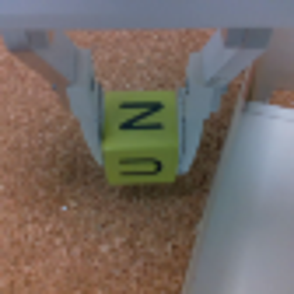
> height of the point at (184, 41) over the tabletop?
about 0.0 cm
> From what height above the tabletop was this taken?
about 19.9 cm
